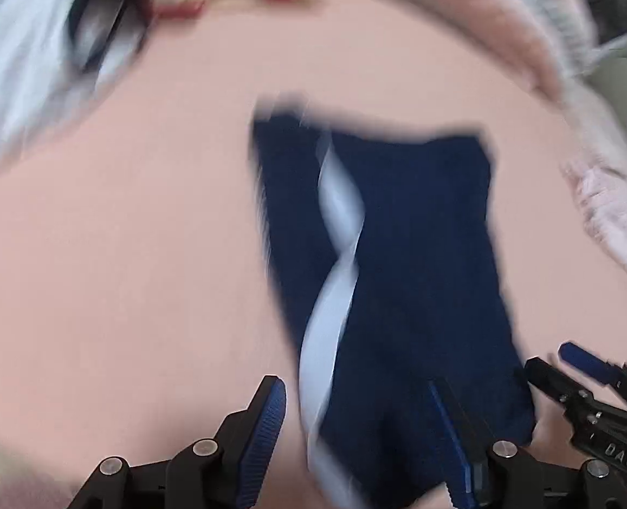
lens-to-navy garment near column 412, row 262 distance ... 218 mm
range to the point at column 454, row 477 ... 63 mm
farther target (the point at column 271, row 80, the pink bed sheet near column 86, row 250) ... The point at column 271, row 80
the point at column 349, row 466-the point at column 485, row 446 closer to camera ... The point at column 485, row 446
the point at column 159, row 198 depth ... 192 mm
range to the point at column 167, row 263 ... 174 mm
